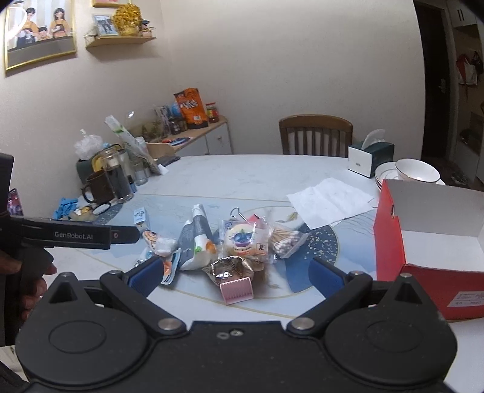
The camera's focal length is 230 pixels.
the pink comb seen at <236, 291>, width
a. 0.202 m
b. 0.432 m
c. 0.094 m
d. 0.044 m

d

Pick the nearer of the tissue box seen at <363, 163> and the red box seen at <429, 228>.
a. the red box
b. the tissue box

a

Please report the distance between the lens and the pink comb seen at <236, 291>.
a. 0.796 m
b. 0.493 m
c. 0.305 m

c

Find the real distance, not the image one, between the pink comb seen at <236, 291> and the red box seen at <429, 228>.
a. 0.194 m
b. 0.136 m
c. 0.277 m
d. 0.395 m

d

